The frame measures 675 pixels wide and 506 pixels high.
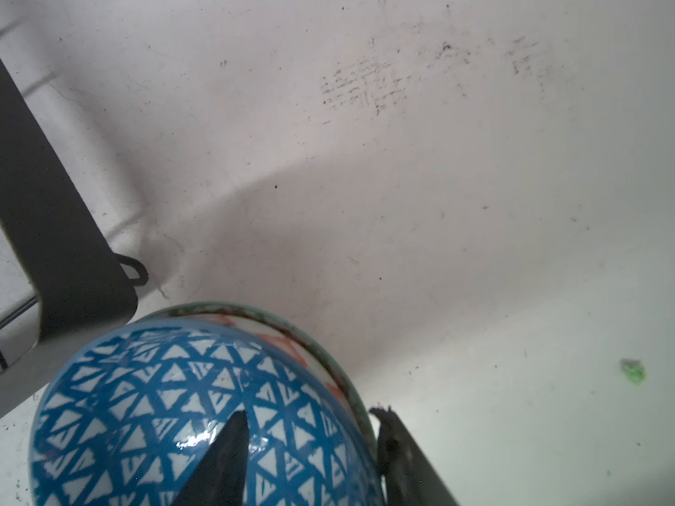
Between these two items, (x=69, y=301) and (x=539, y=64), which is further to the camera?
(x=539, y=64)

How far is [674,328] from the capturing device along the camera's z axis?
6.64 inches

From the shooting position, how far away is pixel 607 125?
0.559 feet

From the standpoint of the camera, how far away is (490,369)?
0.542ft

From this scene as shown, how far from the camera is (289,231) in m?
0.164

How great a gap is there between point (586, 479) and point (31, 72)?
1.183ft

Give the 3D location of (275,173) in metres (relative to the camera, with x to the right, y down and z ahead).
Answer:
(-0.034, -0.040, 0.165)

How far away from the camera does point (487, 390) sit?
0.165 meters

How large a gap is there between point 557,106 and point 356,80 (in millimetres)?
105

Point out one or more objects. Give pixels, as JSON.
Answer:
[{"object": "blue triangle bowl", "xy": [170, 408]}]

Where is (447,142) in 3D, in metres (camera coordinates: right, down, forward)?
(0.057, -0.055, 0.168)

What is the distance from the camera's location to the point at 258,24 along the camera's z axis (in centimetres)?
16.7

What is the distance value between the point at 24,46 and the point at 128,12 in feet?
0.209

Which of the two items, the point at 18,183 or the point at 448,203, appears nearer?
the point at 18,183

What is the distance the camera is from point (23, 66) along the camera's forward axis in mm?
161

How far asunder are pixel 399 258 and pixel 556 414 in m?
0.107

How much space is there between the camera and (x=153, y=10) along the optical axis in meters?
0.165
